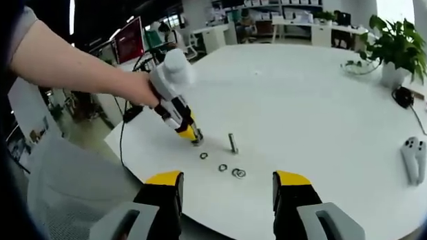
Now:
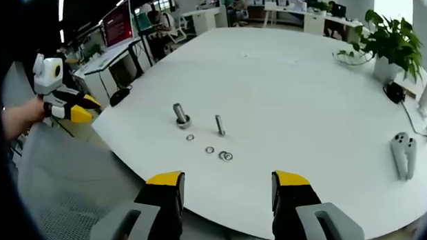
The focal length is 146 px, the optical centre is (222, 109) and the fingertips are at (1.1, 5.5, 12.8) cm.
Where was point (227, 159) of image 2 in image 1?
[240, 175]
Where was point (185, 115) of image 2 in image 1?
[198, 133]
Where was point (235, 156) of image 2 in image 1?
[248, 172]
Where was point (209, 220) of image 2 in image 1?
[219, 233]
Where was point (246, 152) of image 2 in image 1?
[258, 168]
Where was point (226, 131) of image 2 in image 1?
[239, 149]
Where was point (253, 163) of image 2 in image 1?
[265, 179]
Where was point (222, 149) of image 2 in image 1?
[235, 166]
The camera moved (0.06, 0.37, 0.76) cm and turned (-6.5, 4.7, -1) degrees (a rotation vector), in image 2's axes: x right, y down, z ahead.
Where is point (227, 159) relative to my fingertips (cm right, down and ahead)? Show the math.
Same point in image 1: (240, 175)
Lens distortion: small
With the camera's turn undone = (240, 175) rotated by (6.5, -4.7, 1) degrees = (226, 156)
Disparity in y = 156 − 159 = -3 px, too small to triangulate
Estimated depth ≈ 27.8 cm
Right of the camera ≈ 1.1 cm
Down from the camera ≈ 9.9 cm
From the fingertips = (right, down, depth) − fingertips = (1.1, 9.9, 27.8) − (1.1, 5.5, 12.8) = (0.0, 4.4, 15.0) cm
Would closing now pinch that exact spot? no
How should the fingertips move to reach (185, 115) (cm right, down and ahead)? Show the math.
Same point in image 1: (198, 133)
Lens distortion: small
With the camera's turn undone = (198, 133) rotated by (6.5, -4.7, 1) degrees = (186, 116)
Disparity in x = 186 − 185 = 1 px, too small to triangulate
Estimated depth ≈ 35.1 cm
Right of the camera ≈ -9.0 cm
Down from the camera ≈ 1.6 cm
From the fingertips = (right, down, depth) − fingertips = (-9.0, 1.6, 35.1) − (1.1, 5.5, 12.8) = (-10.1, -3.9, 22.3) cm
Would closing now pinch that exact spot? no
